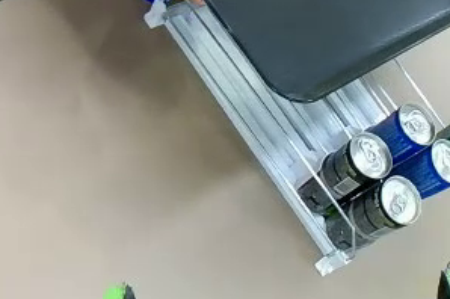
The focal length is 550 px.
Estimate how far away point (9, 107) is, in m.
0.54
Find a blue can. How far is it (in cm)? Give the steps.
Pixel: (434, 169)
Endpoints: (421, 153), (444, 189)
Size in pixels = sqrt((444 - 421)^2 + (189 - 153)^2) = 43 px
Actual size: about 4.6 cm
Depth = focal length * actual size / size in pixels = 550 * 4.6 / 43 = 58.8 cm
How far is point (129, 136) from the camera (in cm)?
58.5
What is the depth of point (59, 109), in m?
0.56
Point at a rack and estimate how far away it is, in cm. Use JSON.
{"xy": [289, 135], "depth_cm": 66.5}
